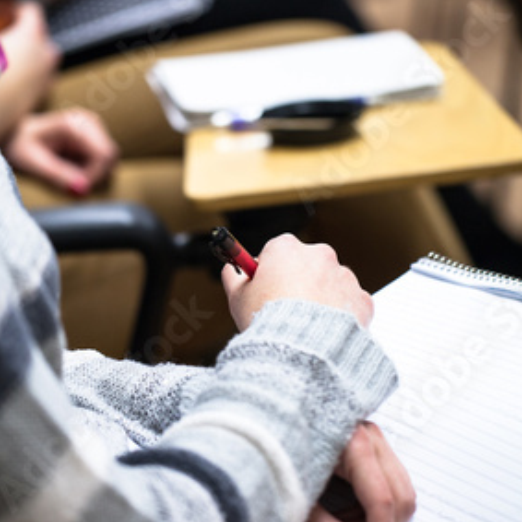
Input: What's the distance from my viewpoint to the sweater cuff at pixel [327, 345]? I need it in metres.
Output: roughly 0.974 m
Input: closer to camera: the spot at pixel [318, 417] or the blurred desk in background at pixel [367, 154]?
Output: the spot at pixel [318, 417]
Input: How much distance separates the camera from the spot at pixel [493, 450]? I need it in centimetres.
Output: roughly 101.7 cm
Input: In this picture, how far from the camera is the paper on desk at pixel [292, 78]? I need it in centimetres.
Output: roughly 143.0 cm
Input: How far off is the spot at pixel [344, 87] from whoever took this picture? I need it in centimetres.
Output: roughly 140.0 cm
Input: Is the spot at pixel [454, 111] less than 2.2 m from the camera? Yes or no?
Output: yes
